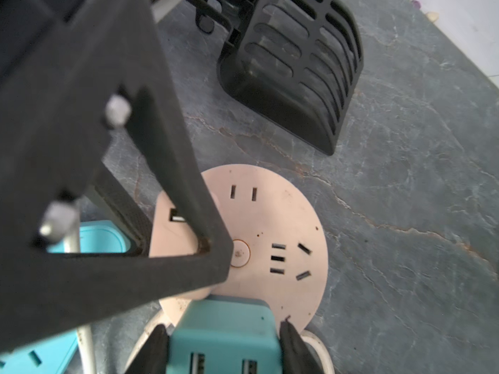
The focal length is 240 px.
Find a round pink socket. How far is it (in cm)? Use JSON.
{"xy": [279, 218], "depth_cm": 12.9}
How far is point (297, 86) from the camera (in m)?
0.160
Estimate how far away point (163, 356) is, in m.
0.083
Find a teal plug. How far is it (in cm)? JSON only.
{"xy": [223, 340], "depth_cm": 8.2}
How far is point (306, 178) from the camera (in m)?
0.190
